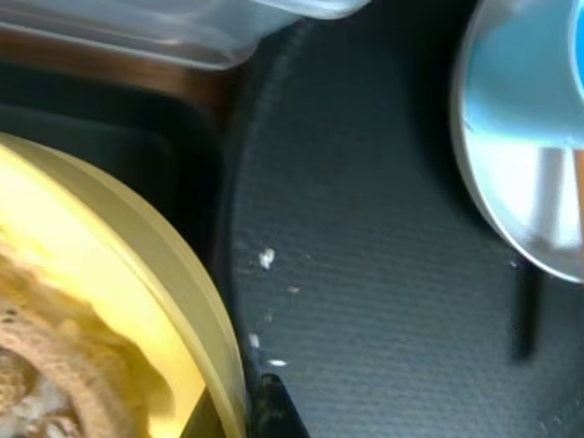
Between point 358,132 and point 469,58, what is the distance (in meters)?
0.065

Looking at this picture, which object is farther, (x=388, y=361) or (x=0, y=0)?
(x=388, y=361)

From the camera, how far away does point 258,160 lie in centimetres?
25.4

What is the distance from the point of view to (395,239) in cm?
28.4

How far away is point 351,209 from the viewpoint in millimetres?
274

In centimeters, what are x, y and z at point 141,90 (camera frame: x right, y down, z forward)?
(-6.3, -5.4, 23.4)

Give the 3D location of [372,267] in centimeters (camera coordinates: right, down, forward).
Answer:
(3.8, 2.3, 27.9)

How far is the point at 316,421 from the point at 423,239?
0.336 feet

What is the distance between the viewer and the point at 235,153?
0.247m

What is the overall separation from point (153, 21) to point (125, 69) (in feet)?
0.082

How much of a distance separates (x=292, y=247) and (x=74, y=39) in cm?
12.9

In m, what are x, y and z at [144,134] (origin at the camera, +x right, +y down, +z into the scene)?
(-0.063, -0.036, 0.237)

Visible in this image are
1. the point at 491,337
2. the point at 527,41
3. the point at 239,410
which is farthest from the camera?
the point at 491,337

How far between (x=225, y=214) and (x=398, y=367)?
0.391 ft

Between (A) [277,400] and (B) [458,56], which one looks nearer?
(A) [277,400]

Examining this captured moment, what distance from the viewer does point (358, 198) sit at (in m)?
0.275

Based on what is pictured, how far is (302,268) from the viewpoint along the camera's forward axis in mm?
264

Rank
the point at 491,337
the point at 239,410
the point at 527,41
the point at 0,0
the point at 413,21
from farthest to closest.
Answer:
the point at 491,337 → the point at 413,21 → the point at 527,41 → the point at 0,0 → the point at 239,410

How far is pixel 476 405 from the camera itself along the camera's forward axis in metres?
0.306

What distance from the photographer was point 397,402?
287mm

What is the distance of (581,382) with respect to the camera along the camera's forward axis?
0.334 m

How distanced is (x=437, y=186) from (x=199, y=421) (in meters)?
0.237
